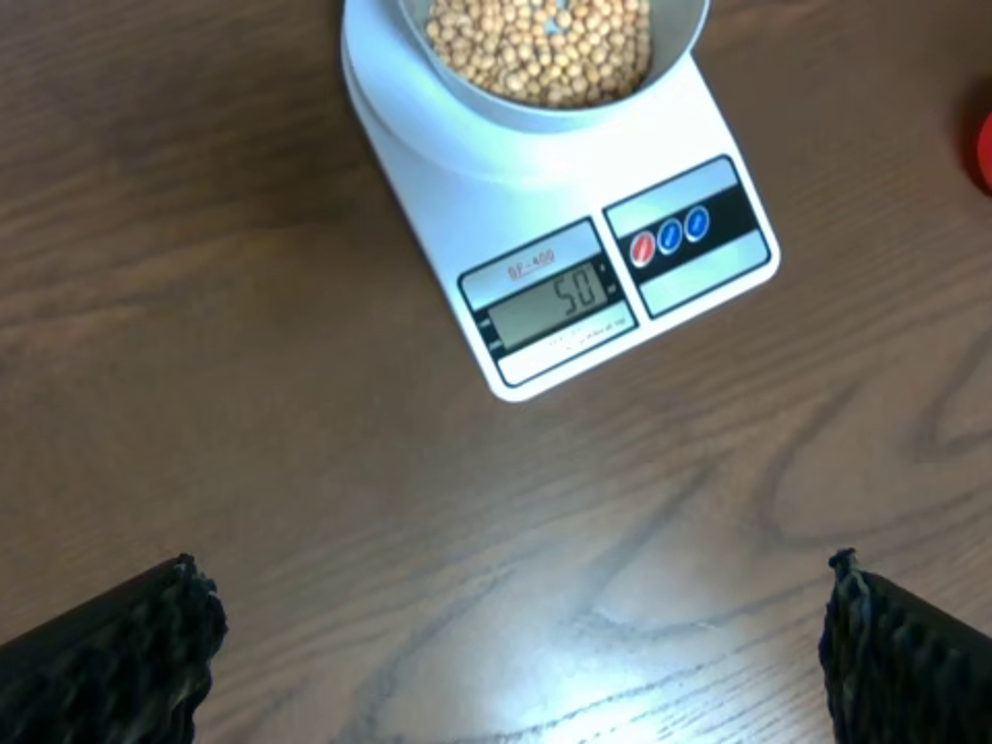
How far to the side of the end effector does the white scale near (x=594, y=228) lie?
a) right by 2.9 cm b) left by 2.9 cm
a)
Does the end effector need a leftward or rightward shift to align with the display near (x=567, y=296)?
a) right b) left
a)
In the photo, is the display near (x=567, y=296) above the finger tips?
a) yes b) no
a)
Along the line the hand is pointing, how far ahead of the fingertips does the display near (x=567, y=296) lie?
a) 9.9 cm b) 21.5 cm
b)
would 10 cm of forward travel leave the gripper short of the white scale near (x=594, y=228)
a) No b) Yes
b)
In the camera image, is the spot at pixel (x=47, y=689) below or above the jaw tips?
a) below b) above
a)
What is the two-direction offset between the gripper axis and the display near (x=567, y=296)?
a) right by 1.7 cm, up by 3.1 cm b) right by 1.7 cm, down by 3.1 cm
b)
